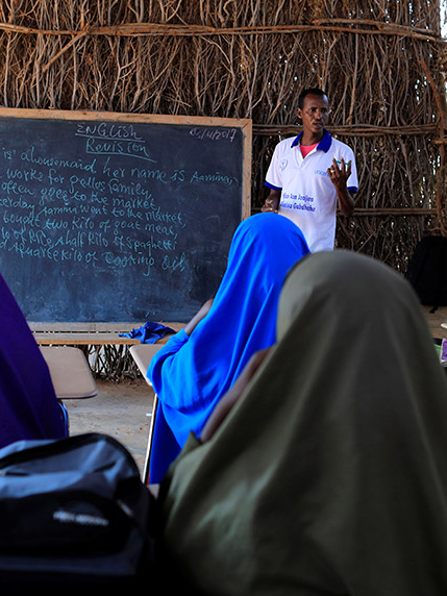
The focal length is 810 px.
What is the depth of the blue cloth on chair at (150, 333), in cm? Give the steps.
Edges: (119, 335), (176, 332)
Real size: about 26.0 cm
Size in pixels = sqrt((176 - 119)^2 + (335 - 332)^2) = 57 px
Distance from the camera = focal length * real size / size in pixels = 810 * 26.0 / 57 = 369.5 cm
